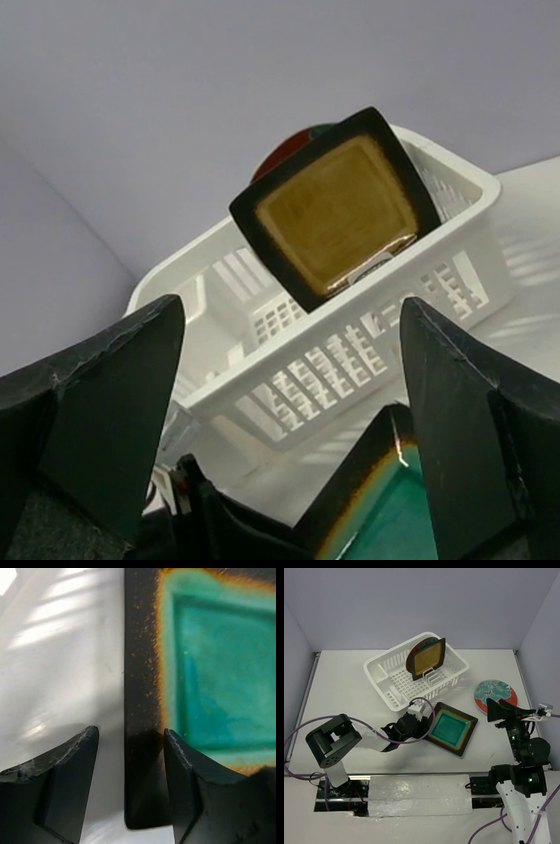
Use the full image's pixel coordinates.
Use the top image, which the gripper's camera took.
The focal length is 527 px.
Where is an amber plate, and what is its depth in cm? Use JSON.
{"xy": [336, 217], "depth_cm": 59.5}
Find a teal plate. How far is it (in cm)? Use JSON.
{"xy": [392, 505], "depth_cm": 43.6}
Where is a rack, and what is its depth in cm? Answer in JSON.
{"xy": [339, 352], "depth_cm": 50.2}
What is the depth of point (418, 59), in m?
0.65
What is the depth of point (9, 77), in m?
0.87
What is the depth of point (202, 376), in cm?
64.4
